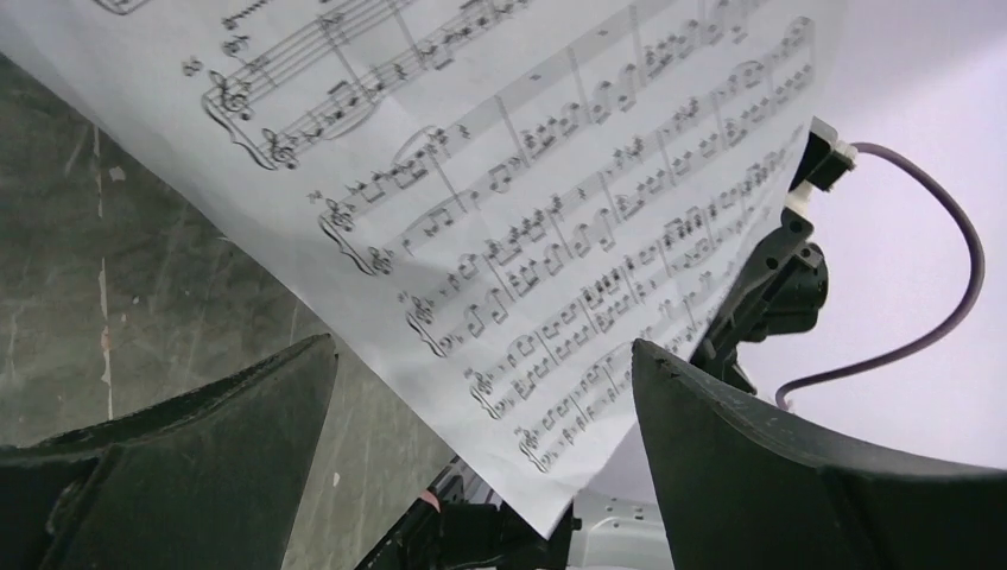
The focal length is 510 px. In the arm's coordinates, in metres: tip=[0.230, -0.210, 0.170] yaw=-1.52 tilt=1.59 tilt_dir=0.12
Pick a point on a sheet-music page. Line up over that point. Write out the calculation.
Sheet-music page: pixel (494, 169)
Spot straight below the gripper: (23, 397)
Error right in the image: about -0.032 m, after correcting for the viewing angle (in raw pixels, the point is right of the landing spot)
Error up in the image: about 0.041 m
Image right, in the arm's axes = (cos(yaw), sin(yaw)) = (cos(-1.52), sin(-1.52)) = (0.051, -0.999)
Image up, in the arm's axes = (-sin(yaw), cos(yaw)) = (0.999, 0.051)
Move = error right * image right + error up * image up = -0.032 * (0.051, -0.999) + 0.041 * (0.999, 0.051) = (0.039, 0.034) m
Goal = tip + move = (0.230, -0.210) + (0.039, 0.034) = (0.269, -0.176) m
Length of the move = sqrt(0.039^2 + 0.034^2) = 0.052 m
Lined up to begin with (within 0.02 m)? 0.052 >= 0.02, so no
